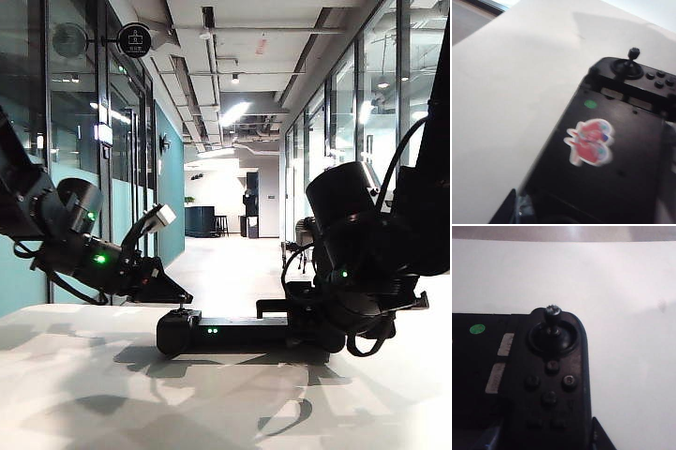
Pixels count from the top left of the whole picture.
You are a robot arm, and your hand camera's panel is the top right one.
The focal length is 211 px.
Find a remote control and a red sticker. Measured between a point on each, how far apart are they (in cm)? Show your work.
Remote control: pixel (604, 163), depth ≈ 14.9 cm
Red sticker: pixel (589, 141), depth ≈ 16.0 cm
Offset in the image plane ≈ 1.6 cm
Depth offset = 16.0 − 14.9 = 1.1 cm
Total distance = √(offset in the image plane² + depth offset²) = √(1.6² + 1.1²) = 1.9 cm
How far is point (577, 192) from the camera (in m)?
0.131
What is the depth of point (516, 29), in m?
0.293
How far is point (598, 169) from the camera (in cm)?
14.5
